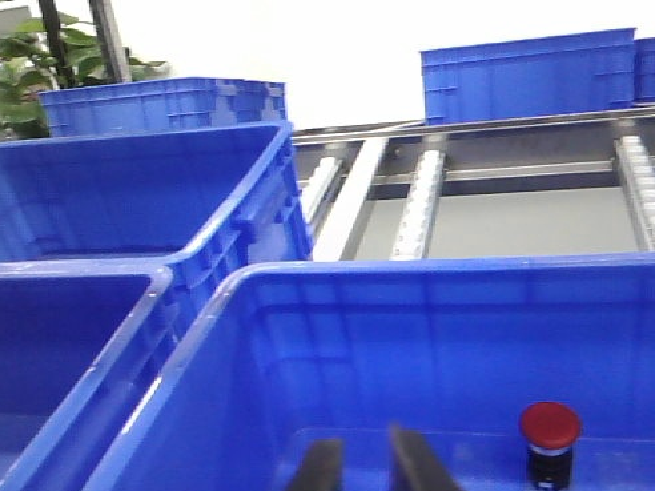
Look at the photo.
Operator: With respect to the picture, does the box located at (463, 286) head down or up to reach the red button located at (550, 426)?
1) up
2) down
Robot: 2
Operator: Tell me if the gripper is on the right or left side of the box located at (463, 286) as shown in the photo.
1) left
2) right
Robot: 1
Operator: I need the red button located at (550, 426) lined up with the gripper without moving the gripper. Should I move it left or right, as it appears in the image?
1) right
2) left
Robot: 2
